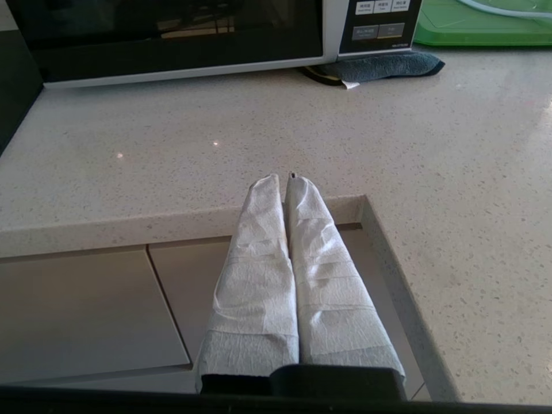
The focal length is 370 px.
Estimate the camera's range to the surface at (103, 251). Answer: The image puts the surface at (103, 251) at a depth of 14.7 in.
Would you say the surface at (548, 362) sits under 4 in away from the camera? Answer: No.
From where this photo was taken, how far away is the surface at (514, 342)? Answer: From the look of it, the surface at (514, 342) is 10.0 in from the camera.
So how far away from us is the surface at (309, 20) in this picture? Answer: The surface at (309, 20) lies at roughly 18.2 in from the camera.
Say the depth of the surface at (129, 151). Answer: The surface at (129, 151) lies at roughly 15.9 in from the camera.
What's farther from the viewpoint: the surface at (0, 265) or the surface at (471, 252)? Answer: Between the surface at (0, 265) and the surface at (471, 252), the object deeper in the scene is the surface at (0, 265).
